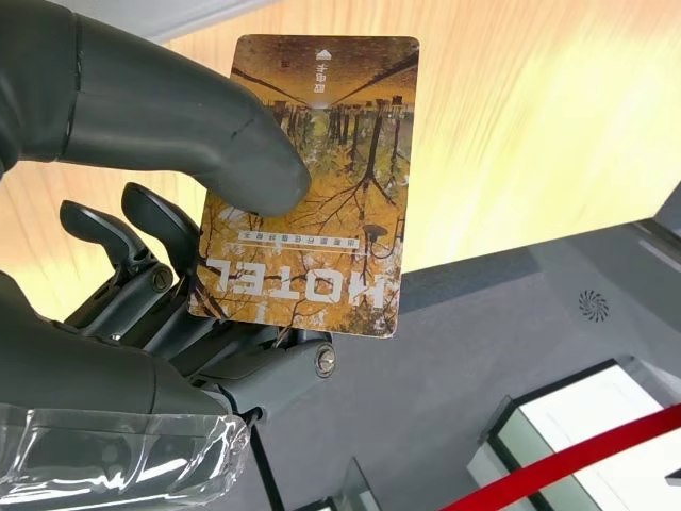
Operator: Is it the surface at (546,72) or the surface at (334,430) that's closer to the camera?
Robot: surface at (546,72)
Operator: Can you tell if the surface at (496,465) is more than 8 m away from the camera? Reply YES or NO.
Robot: NO
Operator: What's the depth of the surface at (641,324) in this frame (m)?
Robot: 1.19
